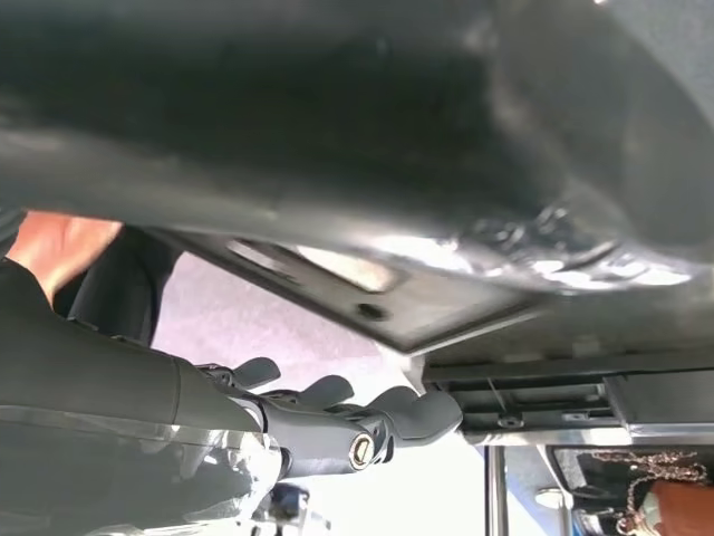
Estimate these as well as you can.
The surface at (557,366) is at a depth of 52.0 cm.
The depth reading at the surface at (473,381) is 55.9 cm.
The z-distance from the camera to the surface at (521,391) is 56.4 cm.
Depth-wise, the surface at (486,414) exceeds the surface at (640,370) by 12.9 cm.
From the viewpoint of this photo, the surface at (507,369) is 54.2 cm away.
